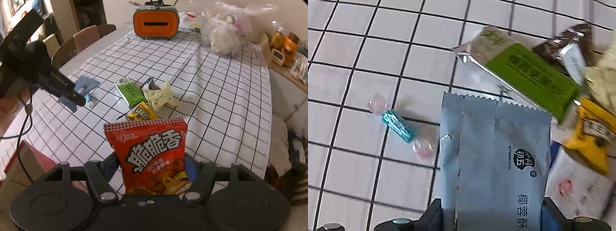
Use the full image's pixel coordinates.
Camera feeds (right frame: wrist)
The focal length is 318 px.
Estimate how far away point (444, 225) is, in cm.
13.0
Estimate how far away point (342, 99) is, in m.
0.263
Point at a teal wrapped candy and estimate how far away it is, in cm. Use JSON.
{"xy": [398, 125], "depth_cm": 25.7}
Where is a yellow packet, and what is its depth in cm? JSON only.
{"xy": [597, 131], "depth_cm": 27.0}
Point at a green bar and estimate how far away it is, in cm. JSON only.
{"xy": [529, 68], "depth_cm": 28.1}
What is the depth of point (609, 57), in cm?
28.4
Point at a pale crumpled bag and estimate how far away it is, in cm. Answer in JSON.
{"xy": [614, 72], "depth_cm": 26.3}
